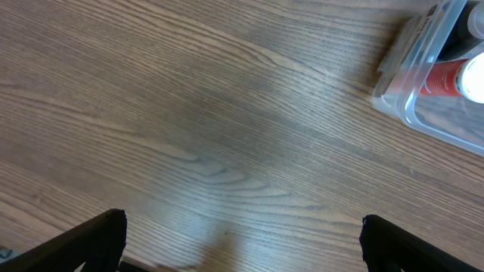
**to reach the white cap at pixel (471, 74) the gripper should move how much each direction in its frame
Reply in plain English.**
I'd say 0.152 meters to the right, 0.038 meters up and 0.093 meters forward.

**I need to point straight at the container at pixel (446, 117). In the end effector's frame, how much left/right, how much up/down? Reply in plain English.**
To line the gripper up with the container at pixel (446, 117) in its own frame, it should move 0.249 meters to the right and 0.037 meters down.

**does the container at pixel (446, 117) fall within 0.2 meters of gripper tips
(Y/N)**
N

